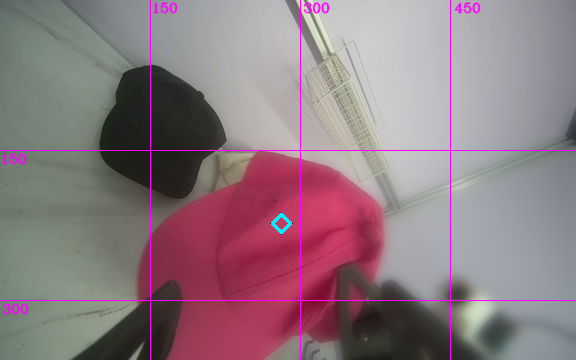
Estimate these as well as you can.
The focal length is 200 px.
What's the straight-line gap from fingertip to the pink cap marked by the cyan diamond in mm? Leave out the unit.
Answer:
95
